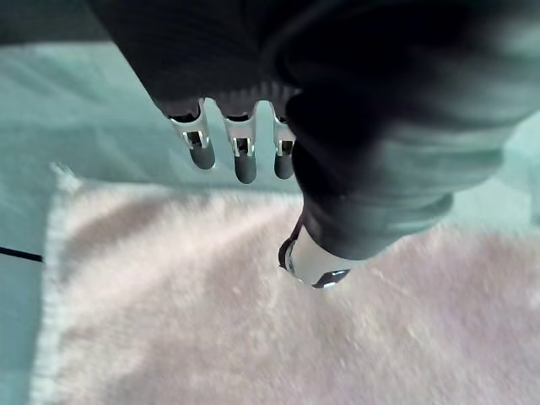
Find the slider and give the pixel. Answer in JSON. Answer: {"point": null}
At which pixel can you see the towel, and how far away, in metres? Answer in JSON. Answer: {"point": [253, 321], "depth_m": 0.192}
